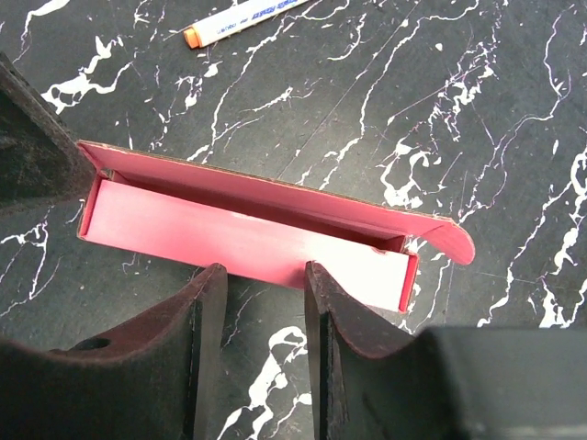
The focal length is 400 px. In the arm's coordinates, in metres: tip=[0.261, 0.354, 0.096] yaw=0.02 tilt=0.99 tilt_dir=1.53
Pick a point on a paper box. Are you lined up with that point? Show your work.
Paper box: at (197, 215)
Where the gripper would land if lowered vertically: (262, 271)
Error right in the picture ≈ -0.025 m
Error up in the picture ≈ 0.020 m
Picture right, in the arm's axes = (cos(yaw), sin(yaw)) = (cos(0.02), sin(0.02)) = (1.000, 0.020)
Picture up, in the arm's axes = (-sin(yaw), cos(yaw)) = (-0.020, 1.000)
Move = error right × picture right + error up × picture up = -0.025 × (1.000, 0.020) + 0.020 × (-0.020, 1.000) = (-0.025, 0.019) m
Target = tip + move = (0.261, 0.354) + (-0.025, 0.019) = (0.236, 0.373) m
Distance to move = √((-0.025)² + 0.019²) = 0.031 m
Lined up (within 0.02 m)? 0.031 ≥ 0.02, so no
